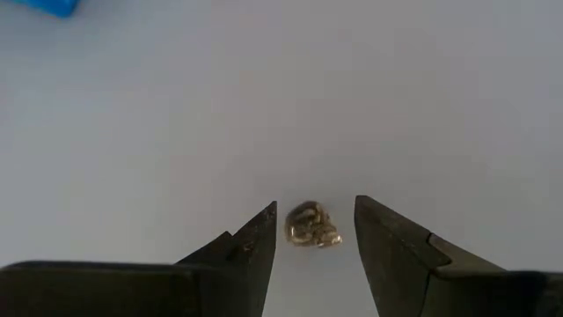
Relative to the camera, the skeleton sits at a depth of five inches.
